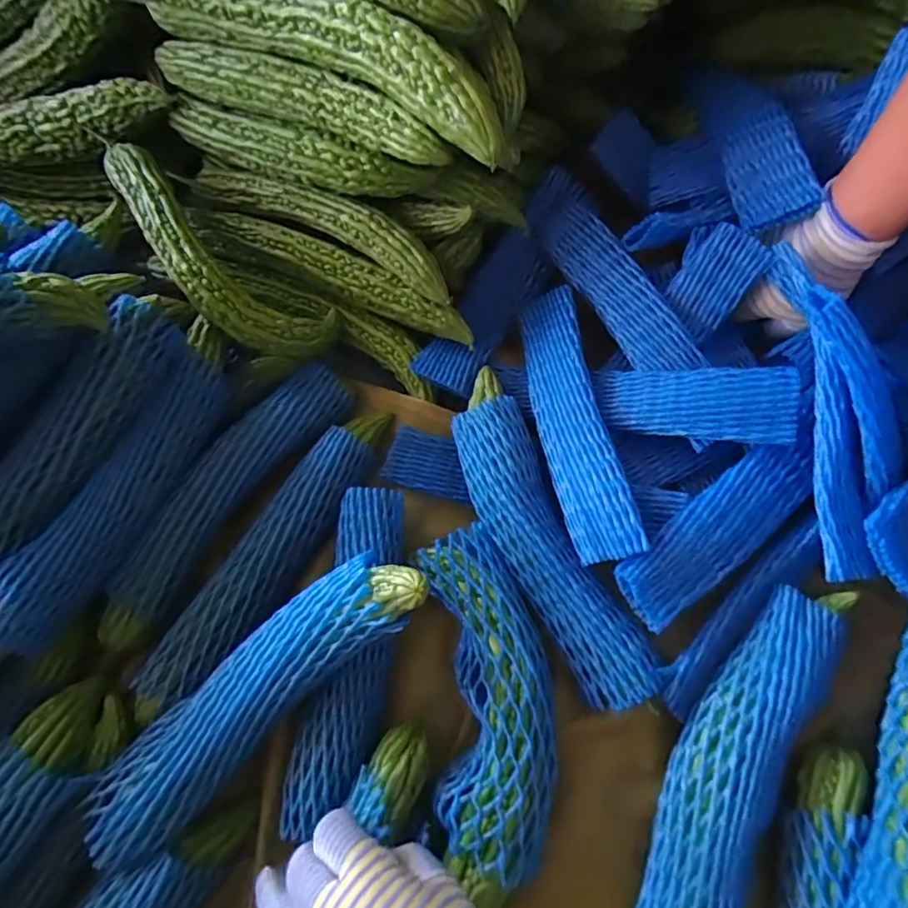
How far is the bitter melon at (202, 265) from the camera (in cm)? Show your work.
Edge pixels: (88, 130), (333, 341)
Real size ≈ 27.3 cm
Size in pixels = √((333 - 88)² + (341 - 130)²) = 323 px
Focal length ≈ 530 px
Depth = focal length × real size / size in pixels = 530 × 27.3 / 323 = 44.8 cm
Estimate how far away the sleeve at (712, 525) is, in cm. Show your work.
Edge pixels: (630, 607), (810, 452)
Real size ≈ 17.1 cm
Size in pixels = √((810 - 630)² + (607 - 452)²) = 238 px
Depth = focal length × real size / size in pixels = 530 × 17.1 / 238 = 38.1 cm
